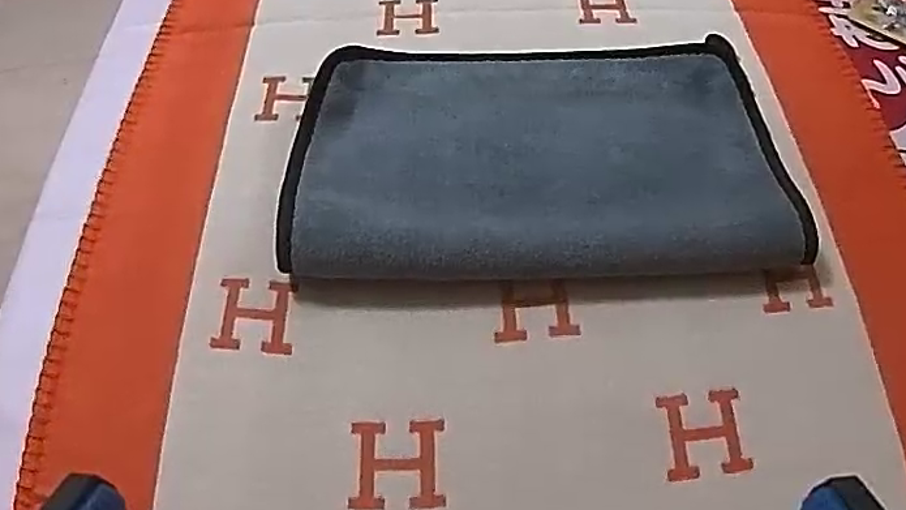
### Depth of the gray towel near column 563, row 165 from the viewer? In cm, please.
Roughly 46.9 centimetres.

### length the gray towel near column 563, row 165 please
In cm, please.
Roughly 29.4 centimetres.

